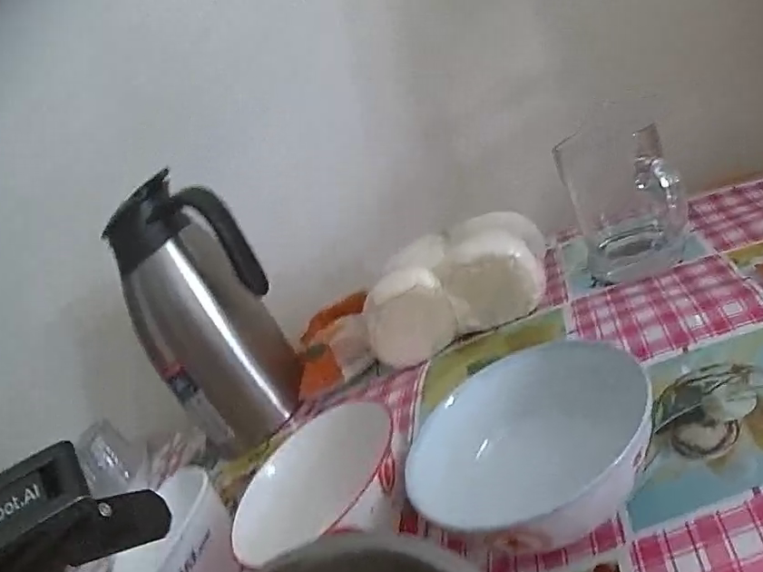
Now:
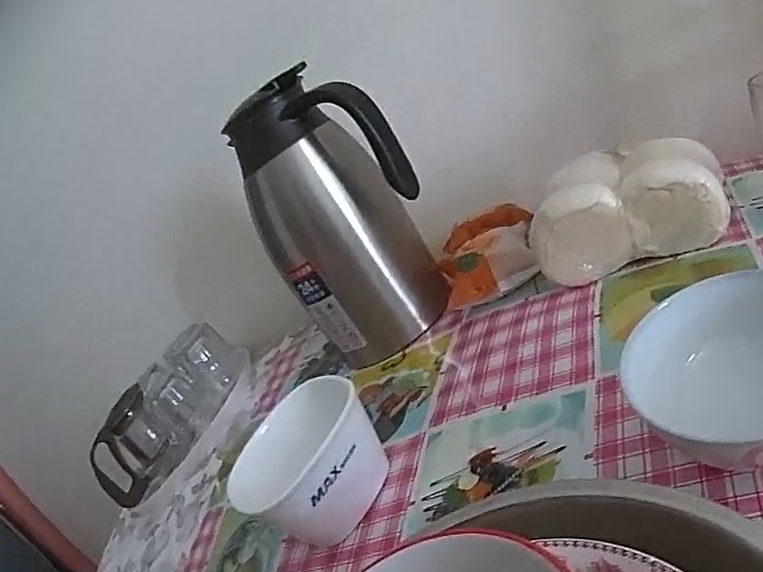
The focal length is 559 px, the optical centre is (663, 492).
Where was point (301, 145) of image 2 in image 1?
[168, 247]
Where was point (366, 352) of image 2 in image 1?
[234, 443]
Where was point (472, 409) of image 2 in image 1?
hidden
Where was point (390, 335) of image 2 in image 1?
[255, 426]
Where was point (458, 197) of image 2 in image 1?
[325, 286]
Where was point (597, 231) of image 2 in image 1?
[417, 313]
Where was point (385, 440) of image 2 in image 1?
hidden
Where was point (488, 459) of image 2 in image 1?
hidden
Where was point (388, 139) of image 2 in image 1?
[237, 239]
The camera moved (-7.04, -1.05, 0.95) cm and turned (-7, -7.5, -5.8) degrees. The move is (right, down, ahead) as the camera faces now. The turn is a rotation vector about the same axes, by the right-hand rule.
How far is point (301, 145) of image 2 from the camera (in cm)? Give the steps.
In image 1: (168, 247)
Lens distortion: too large to triangulate
Depth ≈ 30.6 cm
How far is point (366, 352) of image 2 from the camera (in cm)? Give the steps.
In image 1: (234, 443)
Lens distortion: too large to triangulate
Depth ≈ 43.8 cm
